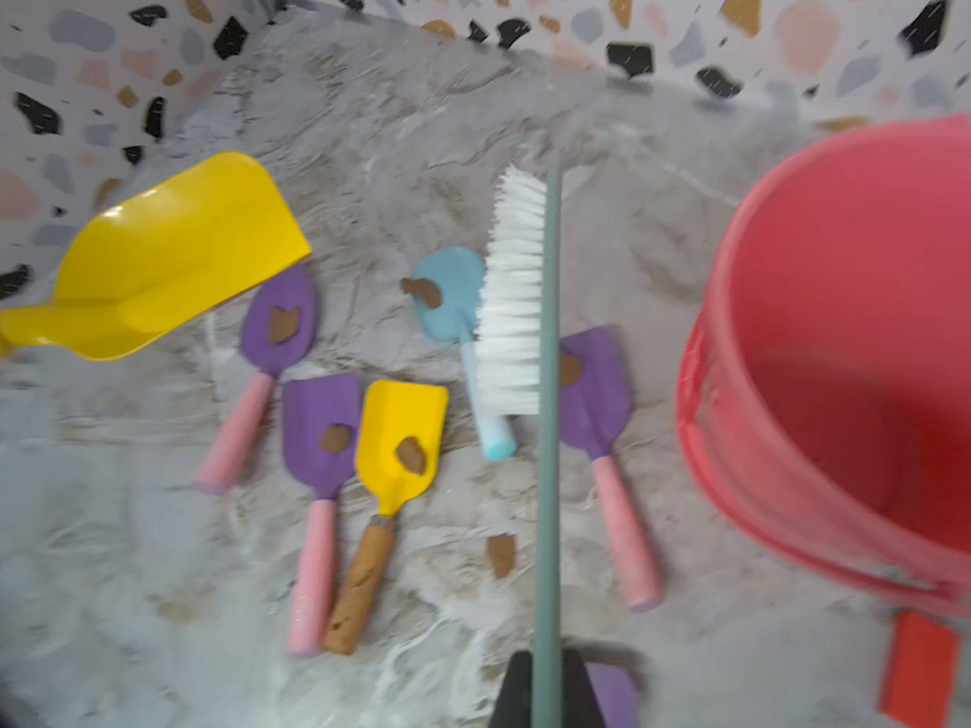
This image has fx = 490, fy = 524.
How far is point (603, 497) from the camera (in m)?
0.35
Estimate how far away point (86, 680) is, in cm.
35.7
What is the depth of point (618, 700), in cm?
30.1
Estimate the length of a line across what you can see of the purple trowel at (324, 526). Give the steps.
True span ≈ 18.1 cm
Edge pixels: (321, 377), (326, 621)
Apparent span = √((326 − 321)² + (621 − 377)²) = 244 px
